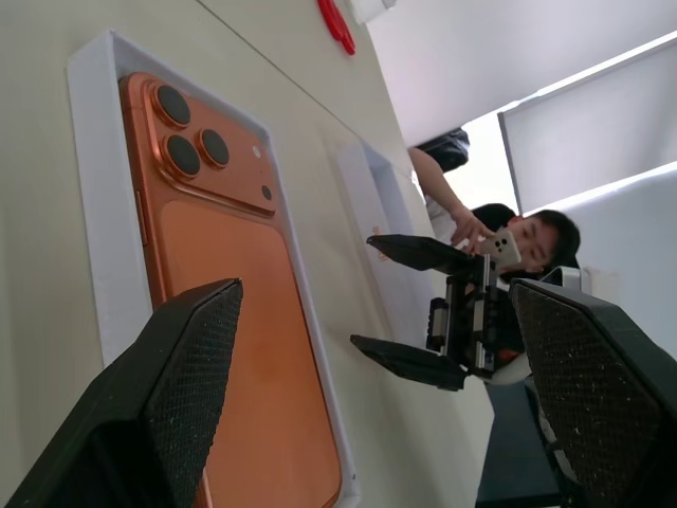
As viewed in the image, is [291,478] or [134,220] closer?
[134,220]

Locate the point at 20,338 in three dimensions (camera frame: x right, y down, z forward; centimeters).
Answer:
(-7.6, 2.0, 9.9)

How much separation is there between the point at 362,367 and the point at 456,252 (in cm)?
9.8

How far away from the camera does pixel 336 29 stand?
49.9cm

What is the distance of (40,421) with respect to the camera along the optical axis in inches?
3.78

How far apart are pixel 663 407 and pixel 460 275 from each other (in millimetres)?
228

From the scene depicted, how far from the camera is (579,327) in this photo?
0.243 ft

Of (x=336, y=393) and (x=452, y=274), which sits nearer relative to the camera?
(x=336, y=393)

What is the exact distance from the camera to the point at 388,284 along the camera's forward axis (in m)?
0.356

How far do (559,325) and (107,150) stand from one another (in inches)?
5.12

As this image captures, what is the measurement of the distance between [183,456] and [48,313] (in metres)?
0.066

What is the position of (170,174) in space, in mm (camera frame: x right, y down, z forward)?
(-55, -27, 138)

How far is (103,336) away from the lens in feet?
0.384

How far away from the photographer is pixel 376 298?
341mm

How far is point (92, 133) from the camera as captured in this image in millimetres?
130

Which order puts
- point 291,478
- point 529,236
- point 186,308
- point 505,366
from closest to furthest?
point 186,308 → point 291,478 → point 505,366 → point 529,236

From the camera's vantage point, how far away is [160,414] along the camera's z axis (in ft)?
0.196
